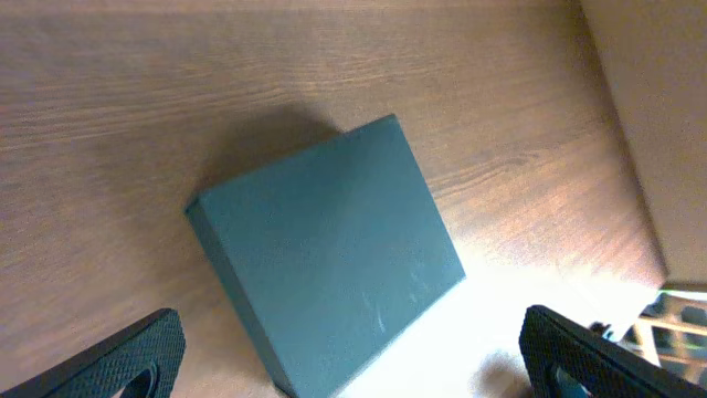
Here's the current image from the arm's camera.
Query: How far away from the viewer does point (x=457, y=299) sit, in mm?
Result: ~472 mm.
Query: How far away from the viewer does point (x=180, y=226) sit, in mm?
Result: ~316 mm.
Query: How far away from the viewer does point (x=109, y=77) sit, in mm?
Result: ~306 mm.
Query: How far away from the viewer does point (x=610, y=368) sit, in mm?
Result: ~64 mm.
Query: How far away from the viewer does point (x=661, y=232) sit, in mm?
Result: ~841 mm.
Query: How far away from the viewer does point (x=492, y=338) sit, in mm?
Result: ~493 mm.
